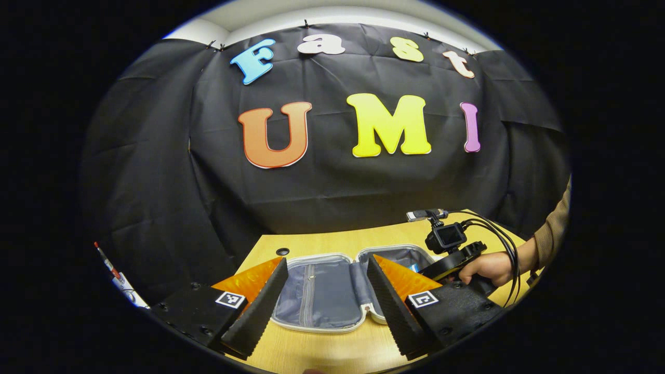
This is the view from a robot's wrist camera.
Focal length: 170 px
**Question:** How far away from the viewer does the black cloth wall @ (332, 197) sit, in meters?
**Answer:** Around 0.620 m.

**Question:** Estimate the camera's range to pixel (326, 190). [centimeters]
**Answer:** Somewhere near 61.5 cm.

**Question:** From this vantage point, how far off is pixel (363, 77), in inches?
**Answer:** About 20.2 in from the camera.

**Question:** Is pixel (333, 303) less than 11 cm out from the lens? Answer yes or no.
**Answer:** no

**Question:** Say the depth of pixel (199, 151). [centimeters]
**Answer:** Maybe 54.3 cm.

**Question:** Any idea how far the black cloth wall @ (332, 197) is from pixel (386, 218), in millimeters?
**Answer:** Looks like 243 mm.

